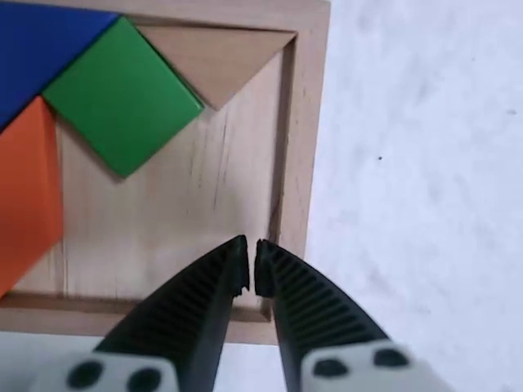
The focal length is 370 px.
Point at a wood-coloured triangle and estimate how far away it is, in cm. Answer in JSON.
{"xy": [216, 60], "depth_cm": 11.4}
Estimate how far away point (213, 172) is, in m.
0.130
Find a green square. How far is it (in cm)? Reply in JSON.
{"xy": [122, 97], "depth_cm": 11.6}
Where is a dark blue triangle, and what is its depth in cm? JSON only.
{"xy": [42, 37], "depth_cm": 11.0}
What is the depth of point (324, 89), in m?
0.125
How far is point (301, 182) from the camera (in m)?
0.126
